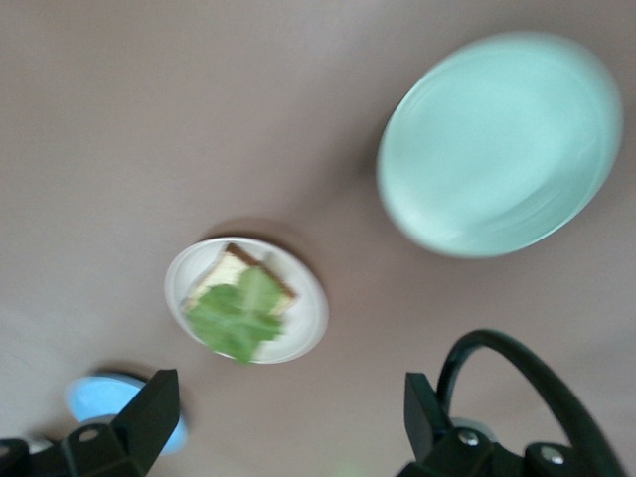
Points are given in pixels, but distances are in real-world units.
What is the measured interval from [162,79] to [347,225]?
0.239 meters

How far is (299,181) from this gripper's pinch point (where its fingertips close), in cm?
27.7

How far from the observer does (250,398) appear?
2.021 ft

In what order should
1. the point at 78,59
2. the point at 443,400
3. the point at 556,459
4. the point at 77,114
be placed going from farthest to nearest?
the point at 77,114 > the point at 78,59 > the point at 443,400 > the point at 556,459

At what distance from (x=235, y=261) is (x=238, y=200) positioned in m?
0.074

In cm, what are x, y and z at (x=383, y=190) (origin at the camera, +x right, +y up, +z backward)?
(6.2, 4.9, -38.0)

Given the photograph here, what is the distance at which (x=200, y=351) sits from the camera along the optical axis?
1.882 feet

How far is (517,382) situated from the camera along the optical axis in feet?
1.701

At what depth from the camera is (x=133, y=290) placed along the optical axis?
1.733 ft

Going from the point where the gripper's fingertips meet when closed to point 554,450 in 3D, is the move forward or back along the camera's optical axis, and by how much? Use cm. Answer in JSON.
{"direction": "back", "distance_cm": 7.0}

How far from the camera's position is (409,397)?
13.9 centimetres

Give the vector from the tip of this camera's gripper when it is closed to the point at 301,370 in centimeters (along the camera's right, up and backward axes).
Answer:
(-1.7, -13.1, -40.0)

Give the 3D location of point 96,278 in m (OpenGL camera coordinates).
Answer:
(-0.308, -0.053, -0.527)

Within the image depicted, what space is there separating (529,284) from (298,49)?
13.93 inches

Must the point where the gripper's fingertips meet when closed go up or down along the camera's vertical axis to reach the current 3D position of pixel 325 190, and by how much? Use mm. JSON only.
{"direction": "up", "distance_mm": 113}

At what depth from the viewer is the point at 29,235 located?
1.650 feet

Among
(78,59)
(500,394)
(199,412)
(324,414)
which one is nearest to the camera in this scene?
(78,59)

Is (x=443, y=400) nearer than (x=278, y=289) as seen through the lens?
Yes

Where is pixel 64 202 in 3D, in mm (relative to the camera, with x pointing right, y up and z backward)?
(-315, 47, -468)

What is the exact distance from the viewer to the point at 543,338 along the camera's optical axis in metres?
0.474

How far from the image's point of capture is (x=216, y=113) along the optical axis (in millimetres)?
387

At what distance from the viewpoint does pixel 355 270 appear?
46.1cm

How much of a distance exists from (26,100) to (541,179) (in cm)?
53.7

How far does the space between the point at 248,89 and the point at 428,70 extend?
168 millimetres

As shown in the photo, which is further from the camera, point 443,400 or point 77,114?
point 77,114

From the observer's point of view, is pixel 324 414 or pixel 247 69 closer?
pixel 247 69

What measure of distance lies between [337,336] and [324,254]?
13.2 centimetres
